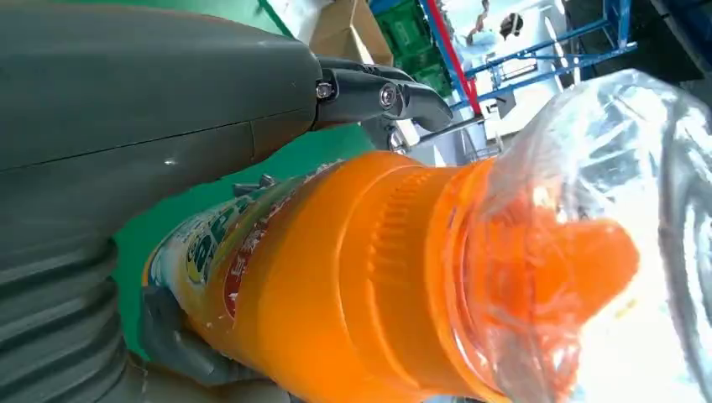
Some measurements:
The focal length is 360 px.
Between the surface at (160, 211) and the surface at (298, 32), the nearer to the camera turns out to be the surface at (160, 211).
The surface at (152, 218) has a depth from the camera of 379 millimetres.
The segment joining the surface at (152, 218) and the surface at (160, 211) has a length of 14 millimetres.
